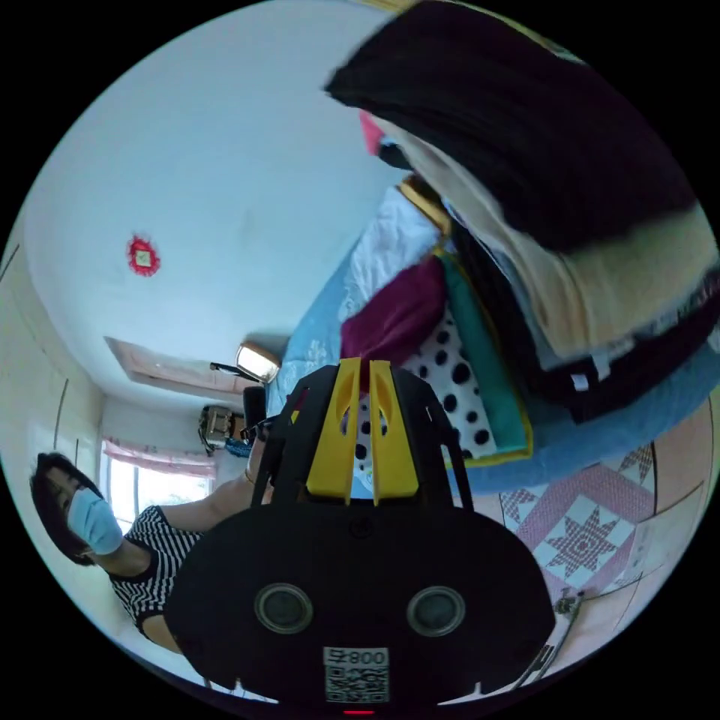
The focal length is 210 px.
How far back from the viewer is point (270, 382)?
6.220 feet

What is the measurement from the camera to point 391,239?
1.923 ft

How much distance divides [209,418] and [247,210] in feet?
9.814

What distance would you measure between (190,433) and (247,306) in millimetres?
3269

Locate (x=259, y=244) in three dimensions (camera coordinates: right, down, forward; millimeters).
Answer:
(-523, -616, 885)

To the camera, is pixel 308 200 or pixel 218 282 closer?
pixel 308 200

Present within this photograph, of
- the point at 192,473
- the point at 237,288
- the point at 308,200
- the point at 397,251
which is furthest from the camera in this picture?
the point at 192,473

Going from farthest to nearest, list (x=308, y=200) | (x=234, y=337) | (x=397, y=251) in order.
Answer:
1. (x=234, y=337)
2. (x=308, y=200)
3. (x=397, y=251)

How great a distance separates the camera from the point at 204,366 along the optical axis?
77.65 inches

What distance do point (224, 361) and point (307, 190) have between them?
173.3 cm

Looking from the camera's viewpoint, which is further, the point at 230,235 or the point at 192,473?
the point at 192,473

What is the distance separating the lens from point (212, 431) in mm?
2543

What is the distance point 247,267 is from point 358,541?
129.1cm

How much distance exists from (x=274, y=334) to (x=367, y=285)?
1.121 meters

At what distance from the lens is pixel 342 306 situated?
911 mm

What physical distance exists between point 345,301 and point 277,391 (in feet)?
3.537

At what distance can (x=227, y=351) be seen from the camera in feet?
5.438

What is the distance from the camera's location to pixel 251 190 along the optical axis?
639 millimetres

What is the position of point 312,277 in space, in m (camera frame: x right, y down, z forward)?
(-0.294, -0.508, 1.129)

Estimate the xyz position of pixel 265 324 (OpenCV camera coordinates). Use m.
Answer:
(-0.720, -0.307, 1.427)

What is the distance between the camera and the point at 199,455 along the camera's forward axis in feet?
9.330

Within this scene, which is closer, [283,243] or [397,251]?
[397,251]

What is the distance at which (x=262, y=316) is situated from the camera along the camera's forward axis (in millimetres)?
1345
